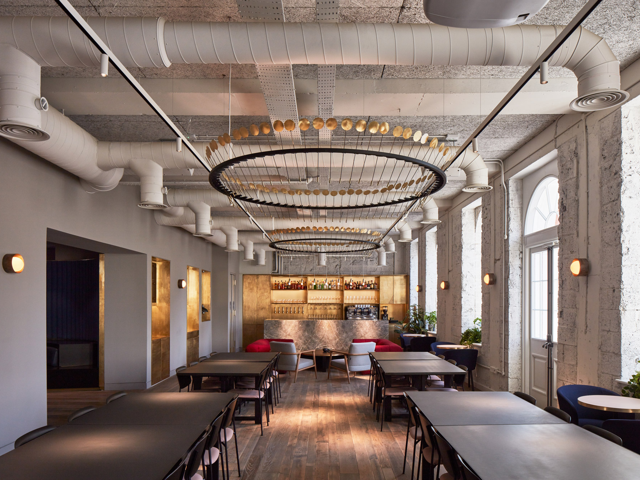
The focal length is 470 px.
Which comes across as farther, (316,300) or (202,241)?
(316,300)

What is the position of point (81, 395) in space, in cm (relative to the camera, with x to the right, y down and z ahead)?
(-432, 282, 861)

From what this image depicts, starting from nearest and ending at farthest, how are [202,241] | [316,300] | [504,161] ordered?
[504,161], [202,241], [316,300]

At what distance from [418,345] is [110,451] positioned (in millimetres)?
9072

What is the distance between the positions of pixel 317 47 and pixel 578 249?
3.94m

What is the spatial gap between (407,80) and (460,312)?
6.78m

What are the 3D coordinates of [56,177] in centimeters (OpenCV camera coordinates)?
(-329, -78, 592)

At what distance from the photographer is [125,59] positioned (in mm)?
3326

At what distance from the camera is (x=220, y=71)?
4580mm

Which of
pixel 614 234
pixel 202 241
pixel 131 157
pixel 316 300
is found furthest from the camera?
pixel 316 300

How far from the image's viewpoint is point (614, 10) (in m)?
3.55

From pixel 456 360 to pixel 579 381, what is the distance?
122 inches

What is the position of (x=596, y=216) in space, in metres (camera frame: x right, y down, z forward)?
(2.98, -0.26, 5.04)

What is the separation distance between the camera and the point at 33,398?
17.5 ft

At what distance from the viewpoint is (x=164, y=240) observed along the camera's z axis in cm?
1032

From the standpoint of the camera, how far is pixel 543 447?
2823 mm

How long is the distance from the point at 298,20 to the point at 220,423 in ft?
10.4

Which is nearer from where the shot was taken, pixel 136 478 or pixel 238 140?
pixel 136 478

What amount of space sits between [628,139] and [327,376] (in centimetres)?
791

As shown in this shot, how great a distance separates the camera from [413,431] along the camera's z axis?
6.10 meters

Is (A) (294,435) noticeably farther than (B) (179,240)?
No

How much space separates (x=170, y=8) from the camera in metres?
3.58

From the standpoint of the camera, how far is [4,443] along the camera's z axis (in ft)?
15.7
